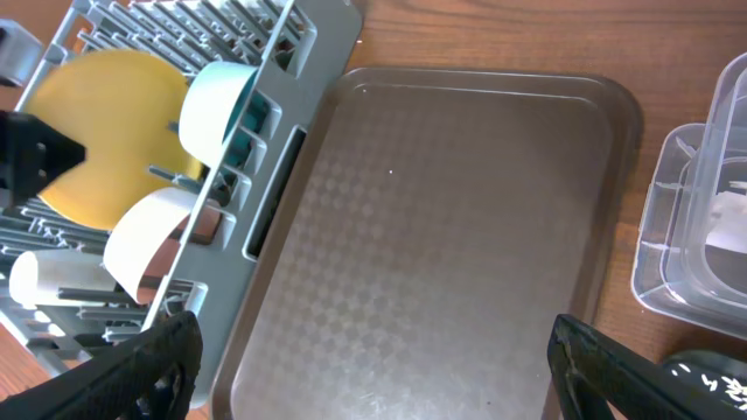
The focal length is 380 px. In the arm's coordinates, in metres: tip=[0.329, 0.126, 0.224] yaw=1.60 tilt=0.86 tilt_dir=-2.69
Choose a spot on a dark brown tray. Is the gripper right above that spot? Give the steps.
Dark brown tray: at (439, 238)
Going straight down, the gripper lands at: (500, 344)
Offset right in the image: about -0.042 m
Offset up in the image: about 0.087 m
Image right, in the arm's axes = (cos(yaw), sin(yaw)) = (cos(1.60), sin(1.60)) = (-0.029, 1.000)
Image up, in the arm's axes = (-sin(yaw), cos(yaw)) = (-1.000, -0.029)
Move = offset right * image right + offset up * image up = -0.042 * (-0.029, 1.000) + 0.087 * (-1.000, -0.029) = (-0.086, -0.045) m
Goal = tip + move = (0.329, 0.126) + (-0.086, -0.045) = (0.243, 0.081) m
Length of the move = sqrt((-0.086)^2 + (-0.045)^2) = 0.097 m
Lined up (within 0.02 m)? 0.097 >= 0.02, so no
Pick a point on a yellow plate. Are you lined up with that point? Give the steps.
Yellow plate: at (107, 99)
Going straight down, the gripper lands at: (500, 344)
Offset right in the image: about -0.295 m
Offset up in the image: about 0.203 m
Image right, in the arm's axes = (cos(yaw), sin(yaw)) = (cos(1.60), sin(1.60)) = (-0.029, 1.000)
Image up, in the arm's axes = (-sin(yaw), cos(yaw)) = (-1.000, -0.029)
Move = offset right * image right + offset up * image up = -0.295 * (-0.029, 1.000) + 0.203 * (-1.000, -0.029) = (-0.194, -0.301) m
Goal = tip + move = (0.329, 0.126) + (-0.194, -0.301) = (0.135, -0.175) m
Length of the move = sqrt((-0.194)^2 + (-0.301)^2) = 0.358 m
Lined up (within 0.02 m)? 0.358 >= 0.02, so no
